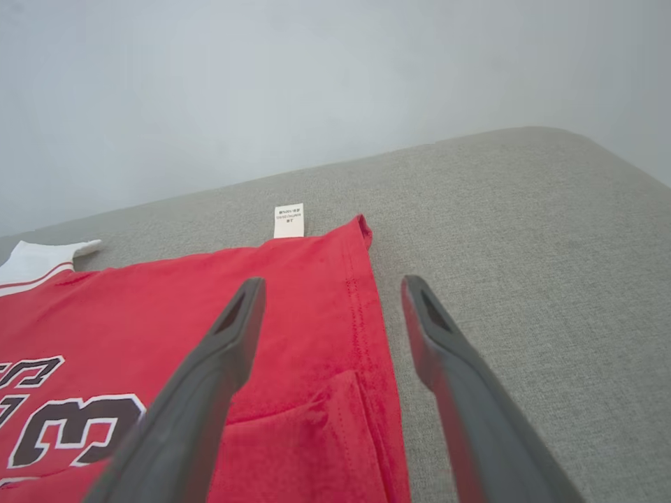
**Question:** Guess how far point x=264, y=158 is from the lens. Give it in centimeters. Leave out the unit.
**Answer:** 57.4

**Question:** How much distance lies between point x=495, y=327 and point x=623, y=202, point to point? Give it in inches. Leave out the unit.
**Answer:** 6.9

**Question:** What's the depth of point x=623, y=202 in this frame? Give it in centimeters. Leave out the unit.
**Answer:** 26.6

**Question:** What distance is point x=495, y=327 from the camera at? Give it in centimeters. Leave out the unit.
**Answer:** 19.4

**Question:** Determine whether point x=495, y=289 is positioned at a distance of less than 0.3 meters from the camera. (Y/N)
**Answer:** Y

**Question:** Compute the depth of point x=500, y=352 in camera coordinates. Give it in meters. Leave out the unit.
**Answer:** 0.182

